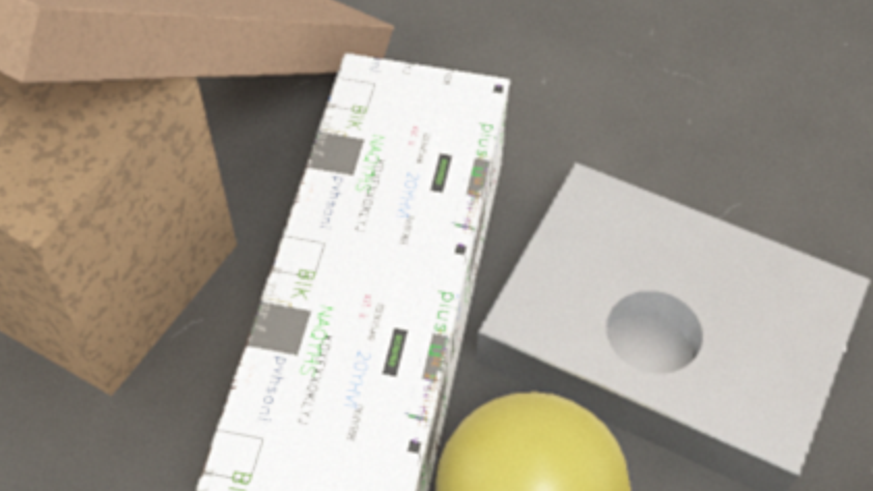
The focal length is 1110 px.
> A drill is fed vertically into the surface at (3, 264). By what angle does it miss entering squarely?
90°
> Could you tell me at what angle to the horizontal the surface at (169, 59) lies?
90°
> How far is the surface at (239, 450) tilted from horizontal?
0°
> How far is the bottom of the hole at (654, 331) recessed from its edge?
0.014 m
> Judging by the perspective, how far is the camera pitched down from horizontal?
55°
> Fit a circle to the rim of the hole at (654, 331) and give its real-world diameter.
0.028 m
